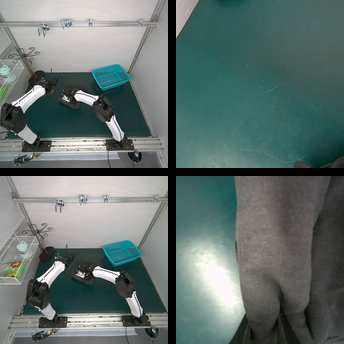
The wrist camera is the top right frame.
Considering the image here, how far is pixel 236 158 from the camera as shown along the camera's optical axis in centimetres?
22.9

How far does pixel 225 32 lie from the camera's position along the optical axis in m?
0.297

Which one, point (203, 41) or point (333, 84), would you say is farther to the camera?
point (203, 41)

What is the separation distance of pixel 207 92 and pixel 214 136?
0.276 feet

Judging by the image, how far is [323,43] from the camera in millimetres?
273

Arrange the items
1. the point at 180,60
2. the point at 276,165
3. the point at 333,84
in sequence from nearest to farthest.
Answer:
1. the point at 276,165
2. the point at 333,84
3. the point at 180,60

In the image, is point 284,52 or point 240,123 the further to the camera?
point 284,52

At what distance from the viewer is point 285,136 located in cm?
23.6

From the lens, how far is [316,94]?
25.1 cm

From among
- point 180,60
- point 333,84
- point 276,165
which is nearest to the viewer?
point 276,165

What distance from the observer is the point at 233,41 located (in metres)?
0.289

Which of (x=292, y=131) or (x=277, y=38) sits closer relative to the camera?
(x=292, y=131)

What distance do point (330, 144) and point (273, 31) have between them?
0.208 meters

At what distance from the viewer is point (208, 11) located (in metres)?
0.316

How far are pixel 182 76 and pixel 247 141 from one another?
19.3cm

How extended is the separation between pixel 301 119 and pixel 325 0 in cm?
21.1

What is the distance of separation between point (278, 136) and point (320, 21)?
20.7cm

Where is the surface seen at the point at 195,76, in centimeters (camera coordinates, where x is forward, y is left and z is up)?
(27.5, 13.9, 1.6)

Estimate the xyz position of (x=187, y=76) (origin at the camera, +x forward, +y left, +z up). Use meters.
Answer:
(0.277, 0.160, 0.016)

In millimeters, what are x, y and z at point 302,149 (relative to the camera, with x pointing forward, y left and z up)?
(230, -65, -98)

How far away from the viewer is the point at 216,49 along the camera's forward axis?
0.288 metres

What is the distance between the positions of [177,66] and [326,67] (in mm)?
297

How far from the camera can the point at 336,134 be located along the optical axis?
23.4 centimetres
